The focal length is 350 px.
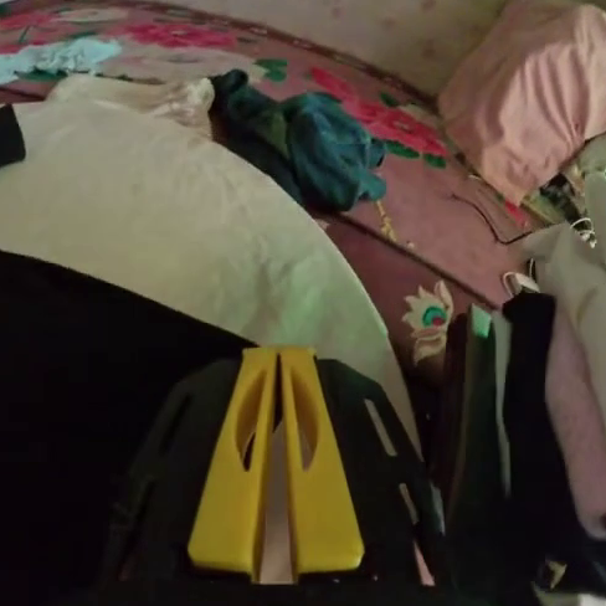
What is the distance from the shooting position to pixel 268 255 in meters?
0.41

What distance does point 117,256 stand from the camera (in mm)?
341

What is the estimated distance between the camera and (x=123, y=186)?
1.356 feet

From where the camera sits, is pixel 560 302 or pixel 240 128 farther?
pixel 240 128

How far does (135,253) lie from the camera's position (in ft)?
1.15

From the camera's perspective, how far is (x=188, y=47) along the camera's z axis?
1212mm

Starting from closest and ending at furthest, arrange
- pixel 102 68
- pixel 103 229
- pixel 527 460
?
pixel 527 460, pixel 103 229, pixel 102 68

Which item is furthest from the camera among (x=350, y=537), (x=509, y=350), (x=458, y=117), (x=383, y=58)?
(x=383, y=58)

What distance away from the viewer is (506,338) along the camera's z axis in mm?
282

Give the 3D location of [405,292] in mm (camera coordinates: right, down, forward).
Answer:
(174, -21, 582)

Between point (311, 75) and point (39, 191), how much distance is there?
54.64 inches

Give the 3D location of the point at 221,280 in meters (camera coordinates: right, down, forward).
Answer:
(-0.087, -0.026, 0.367)

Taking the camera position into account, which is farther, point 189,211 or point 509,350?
point 189,211

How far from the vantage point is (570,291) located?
0.706 ft

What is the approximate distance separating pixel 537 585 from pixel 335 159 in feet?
2.03

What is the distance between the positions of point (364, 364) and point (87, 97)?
0.80 meters

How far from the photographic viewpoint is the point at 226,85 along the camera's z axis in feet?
2.49

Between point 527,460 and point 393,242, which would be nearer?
point 527,460

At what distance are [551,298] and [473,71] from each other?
1853 millimetres

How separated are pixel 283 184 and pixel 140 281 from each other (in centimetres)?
32.1

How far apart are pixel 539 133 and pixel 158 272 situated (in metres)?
1.49

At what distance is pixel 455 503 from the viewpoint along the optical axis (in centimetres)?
23.5

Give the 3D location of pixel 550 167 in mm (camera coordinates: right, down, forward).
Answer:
(995, -572, 1170)
